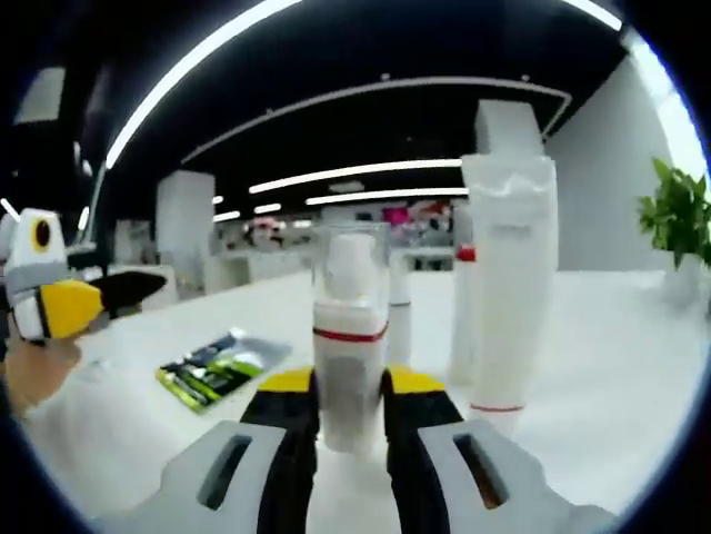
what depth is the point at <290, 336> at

13 inches

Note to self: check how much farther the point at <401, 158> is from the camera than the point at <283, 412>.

150 inches

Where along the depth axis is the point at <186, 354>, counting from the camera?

10 inches

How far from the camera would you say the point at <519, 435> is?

4 inches

